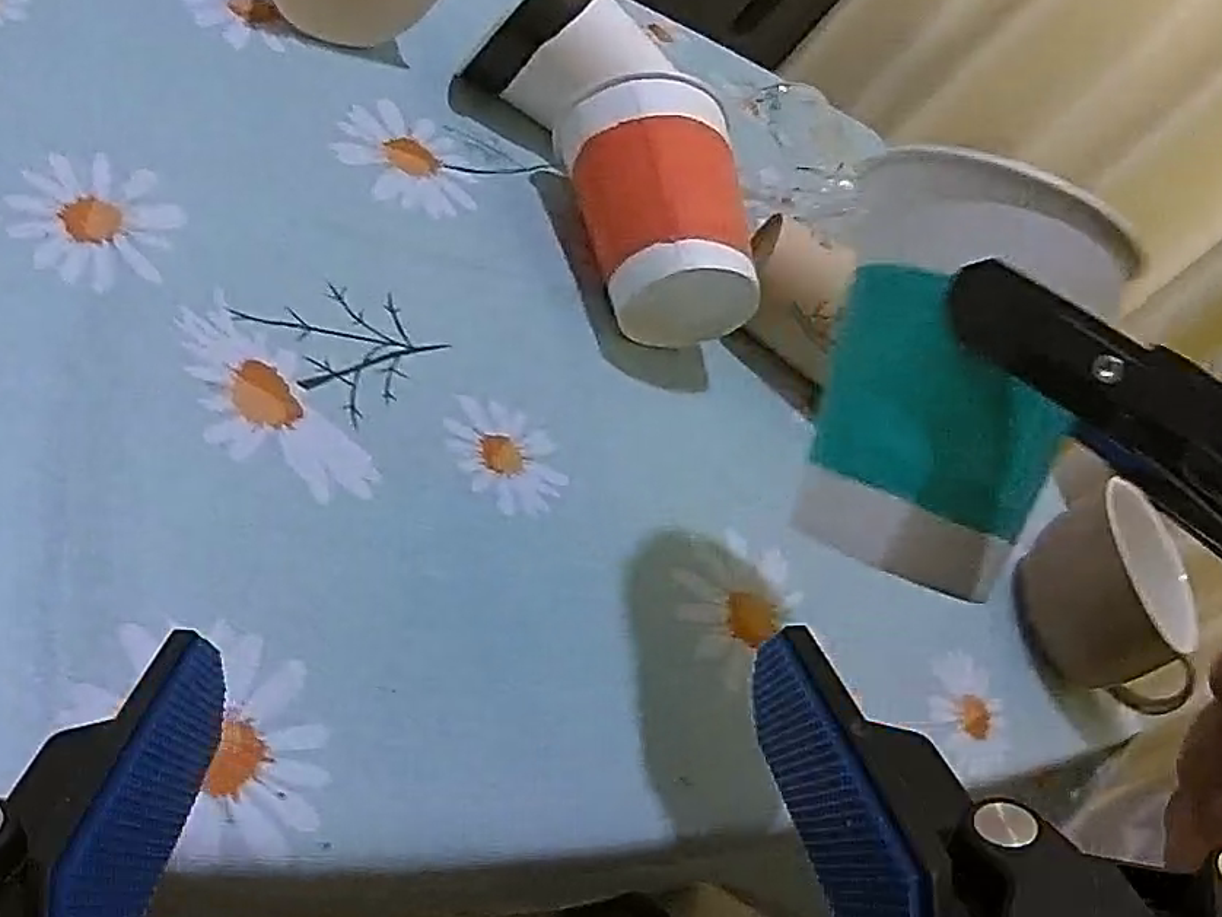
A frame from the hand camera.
Which is true of the orange-banded cup @ 648,152 compared with the green-banded paper cup @ 931,455: it is farther from the camera, or it is closer to the camera?

farther

In the photo, is the green-banded paper cup @ 931,455 further right or further left than the orange-banded cup @ 648,152?

right

Which way, closer to the camera or farther from it, must the beige mug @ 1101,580 be carried to arrive at the green-banded paper cup @ 931,455?

closer

Is the orange-banded cup @ 648,152 narrower than 1.6 in or not?

no

Judging by the image, which way, down or up, should the beige mug go to reach the orange-banded cup @ 648,152?

up

The orange-banded cup @ 648,152 is the target. Which way does the beige mug have to move in the image to reach it, right or left?

left

Judging by the image, which way, down or up, should the green-banded paper cup @ 931,455 go to reach the orange-banded cup @ 648,152?

up

